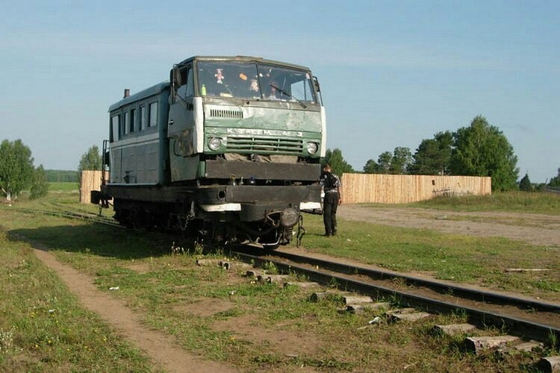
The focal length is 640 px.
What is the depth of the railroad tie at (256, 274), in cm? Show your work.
Opposite edges: (245, 271), (264, 274)
Real span ≈ 29.8 cm
Apparent span = √((264 − 245)² + (274 − 271)²) = 19 px
Distance from the camera = focal length × real span ÷ apparent span = 640 × 29.8 ÷ 19 = 1003.8 cm
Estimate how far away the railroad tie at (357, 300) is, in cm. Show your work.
Opposite edges: (343, 300), (372, 299)
Real span ≈ 35.4 cm
Apparent span = √((372 − 343)² + (300 − 299)²) = 29 px
Distance from the camera = focal length × real span ÷ apparent span = 640 × 35.4 ÷ 29 = 781.2 cm
